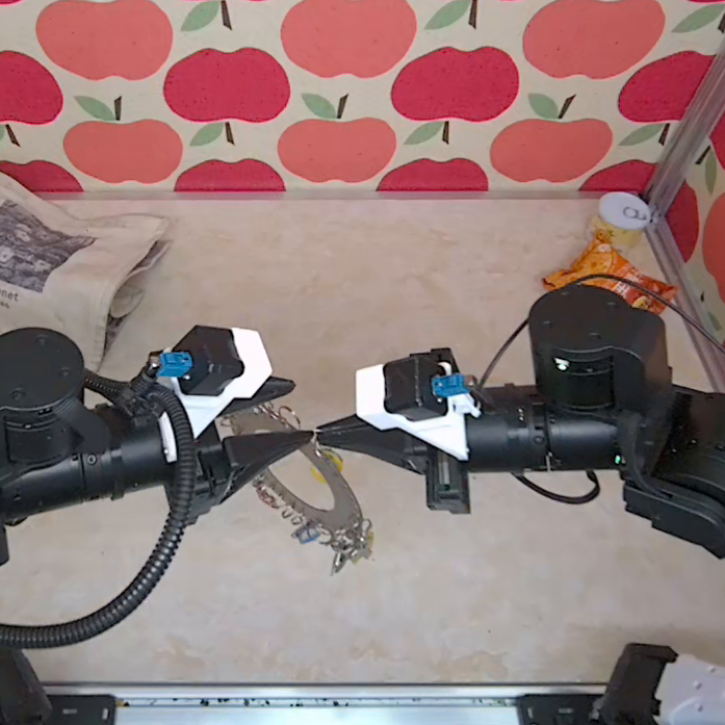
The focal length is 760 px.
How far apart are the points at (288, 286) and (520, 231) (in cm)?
38.3
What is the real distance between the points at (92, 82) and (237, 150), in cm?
25.0
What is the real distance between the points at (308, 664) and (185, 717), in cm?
13.5
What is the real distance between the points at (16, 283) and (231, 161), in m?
0.40
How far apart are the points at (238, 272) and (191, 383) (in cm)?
72.8
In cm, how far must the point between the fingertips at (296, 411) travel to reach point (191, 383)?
13.7
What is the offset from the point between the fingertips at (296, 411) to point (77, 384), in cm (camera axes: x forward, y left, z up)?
-13.4, 12.4, 4.0
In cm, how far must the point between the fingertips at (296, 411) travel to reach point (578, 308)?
19.9
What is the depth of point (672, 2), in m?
1.02
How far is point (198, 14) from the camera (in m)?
1.05
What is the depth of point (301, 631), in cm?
81.8
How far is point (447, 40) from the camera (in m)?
1.08
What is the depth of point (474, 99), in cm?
114.9
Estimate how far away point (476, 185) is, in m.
1.25
